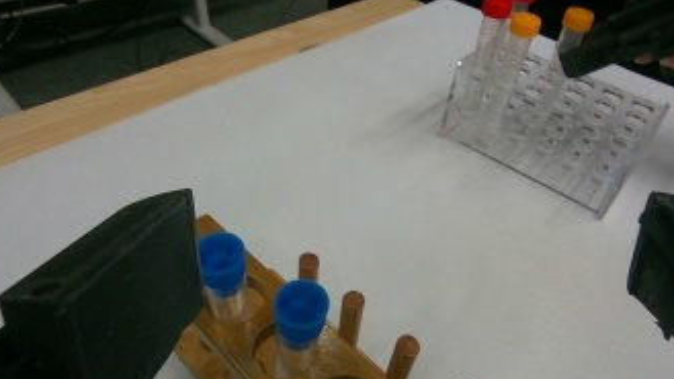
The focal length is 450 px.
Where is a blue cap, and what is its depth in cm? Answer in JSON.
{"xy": [302, 302], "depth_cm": 13.5}
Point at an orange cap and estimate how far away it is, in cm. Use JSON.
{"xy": [525, 25], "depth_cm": 32.1}
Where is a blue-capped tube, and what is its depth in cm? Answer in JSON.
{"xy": [220, 246], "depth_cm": 14.5}
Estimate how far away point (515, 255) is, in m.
0.316
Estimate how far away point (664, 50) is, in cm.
31.7
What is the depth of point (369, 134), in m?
0.402
